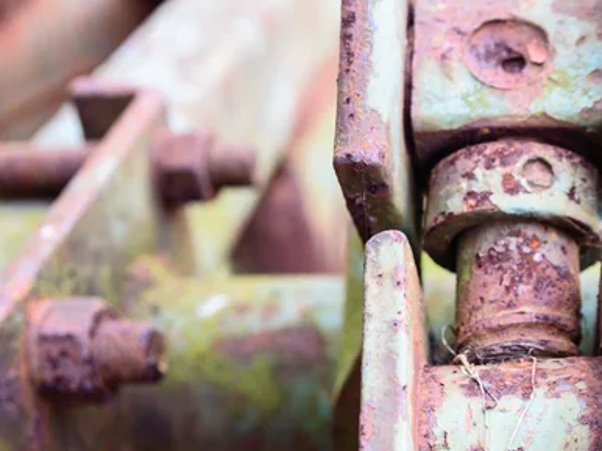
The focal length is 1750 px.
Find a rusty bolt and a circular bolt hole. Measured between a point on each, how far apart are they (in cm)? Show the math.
Rusty bolt: at (89, 348), depth ~ 44.3 cm
Circular bolt hole: at (507, 53), depth ~ 41.5 cm
Gap across the image ~ 12.7 cm
Depth gap = 44.3 - 41.5 = 2.8 cm
Distance = sqrt(gap across the image**2 + depth gap**2) = sqrt(12.7**2 + 2.8**2) = 13.0 cm
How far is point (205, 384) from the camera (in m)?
0.49
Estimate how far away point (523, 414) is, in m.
0.38
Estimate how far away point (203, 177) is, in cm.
52.9
